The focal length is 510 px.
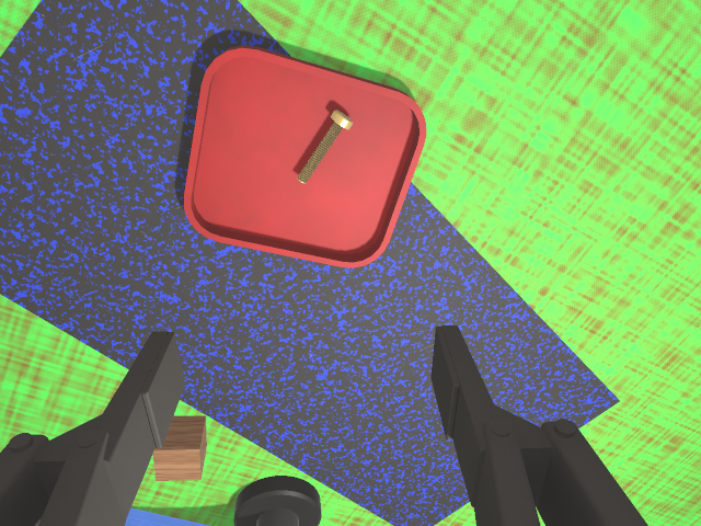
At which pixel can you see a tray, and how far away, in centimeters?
[275,141], 35.4 centimeters

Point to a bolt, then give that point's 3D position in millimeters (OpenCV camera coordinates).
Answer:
(325, 144), at (-17, -81, 348)

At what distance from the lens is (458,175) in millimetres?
386

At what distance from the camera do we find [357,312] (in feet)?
1.43

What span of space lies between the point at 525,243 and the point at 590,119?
0.348ft

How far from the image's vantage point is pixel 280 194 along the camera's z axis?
373 mm

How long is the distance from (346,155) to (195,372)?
0.23 meters

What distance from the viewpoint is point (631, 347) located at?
0.49m

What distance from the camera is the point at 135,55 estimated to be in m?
0.32

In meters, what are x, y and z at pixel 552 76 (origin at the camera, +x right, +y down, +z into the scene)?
(0.142, -0.131, 0.358)

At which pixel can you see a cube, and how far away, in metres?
(182, 450), 0.436 metres

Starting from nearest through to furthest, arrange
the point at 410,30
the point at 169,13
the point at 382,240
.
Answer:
the point at 169,13
the point at 410,30
the point at 382,240

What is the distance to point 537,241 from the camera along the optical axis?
42.2 cm

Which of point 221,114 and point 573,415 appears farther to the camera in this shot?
point 573,415

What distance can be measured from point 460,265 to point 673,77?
0.671 feet

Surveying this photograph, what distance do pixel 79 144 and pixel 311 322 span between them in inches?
8.62

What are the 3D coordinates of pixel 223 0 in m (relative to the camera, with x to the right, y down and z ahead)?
(-0.078, -0.161, 0.312)

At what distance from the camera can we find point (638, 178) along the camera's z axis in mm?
404

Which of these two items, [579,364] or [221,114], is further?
[579,364]

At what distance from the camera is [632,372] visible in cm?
50.8
